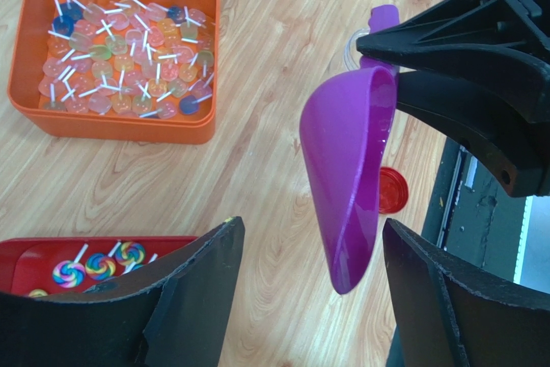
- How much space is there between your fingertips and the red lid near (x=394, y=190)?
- 0.323 m
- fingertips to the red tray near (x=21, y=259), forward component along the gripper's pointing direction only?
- 0.066 m
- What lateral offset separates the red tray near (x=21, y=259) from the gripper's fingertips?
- left: 0.285 m
